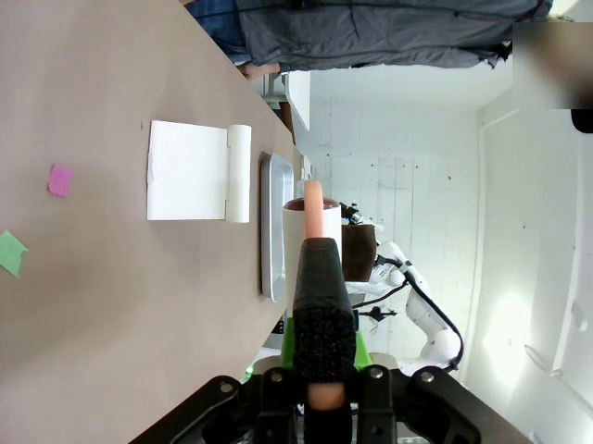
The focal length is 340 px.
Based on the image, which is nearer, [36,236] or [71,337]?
[36,236]

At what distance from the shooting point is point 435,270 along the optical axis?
3663 millimetres

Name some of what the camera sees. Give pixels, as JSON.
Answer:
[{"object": "roller", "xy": [314, 232]}]

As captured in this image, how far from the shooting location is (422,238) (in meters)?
3.670

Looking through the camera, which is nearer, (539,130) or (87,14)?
(87,14)

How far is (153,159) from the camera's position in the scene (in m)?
0.318

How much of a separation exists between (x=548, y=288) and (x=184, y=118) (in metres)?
2.766

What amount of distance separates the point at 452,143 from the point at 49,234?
4033 mm

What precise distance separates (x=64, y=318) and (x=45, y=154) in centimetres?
12.0

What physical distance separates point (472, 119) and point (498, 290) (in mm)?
2002

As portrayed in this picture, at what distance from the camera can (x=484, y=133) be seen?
3.382m

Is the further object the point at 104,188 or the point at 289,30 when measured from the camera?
the point at 289,30

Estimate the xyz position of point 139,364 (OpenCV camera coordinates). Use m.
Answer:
(-0.159, 0.140, 0.297)

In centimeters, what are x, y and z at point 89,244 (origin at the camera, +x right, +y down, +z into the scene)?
(-16.7, 1.4, 23.6)

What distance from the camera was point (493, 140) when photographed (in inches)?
123.91

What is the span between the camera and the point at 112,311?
263 millimetres

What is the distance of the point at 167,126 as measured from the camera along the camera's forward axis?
0.323 metres

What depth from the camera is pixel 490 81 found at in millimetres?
2695
